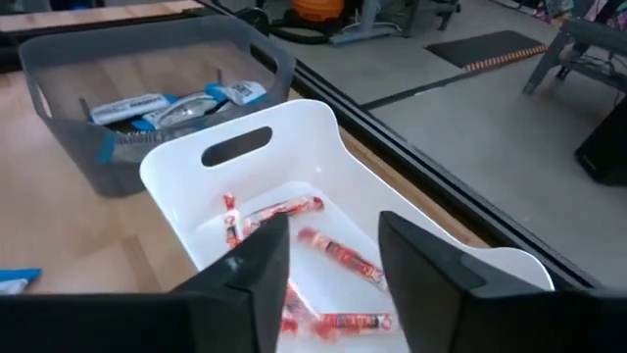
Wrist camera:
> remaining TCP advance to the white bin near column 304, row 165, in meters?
The forward distance from the fingertips along the gripper's axis to the white bin near column 304, row 165 is 0.158 m.
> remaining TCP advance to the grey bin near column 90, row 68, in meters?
The forward distance from the fingertips along the gripper's axis to the grey bin near column 90, row 68 is 0.237 m.
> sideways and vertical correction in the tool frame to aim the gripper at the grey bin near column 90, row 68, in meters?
In the gripper's own frame, pointing the fingers straight at the grey bin near column 90, row 68 calls for a shift of 0.232 m to the left and 0.044 m up.
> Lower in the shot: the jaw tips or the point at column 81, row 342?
In the shot, the point at column 81, row 342 appears lower than the jaw tips.
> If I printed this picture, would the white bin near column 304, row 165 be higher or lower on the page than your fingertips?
The white bin near column 304, row 165 is higher in the picture.
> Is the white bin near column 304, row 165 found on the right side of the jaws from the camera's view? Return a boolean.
false
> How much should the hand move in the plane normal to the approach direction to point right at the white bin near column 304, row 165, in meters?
In the gripper's own frame, pointing the fingers straight at the white bin near column 304, row 165 calls for a shift of 0.017 m to the left and 0.031 m down.
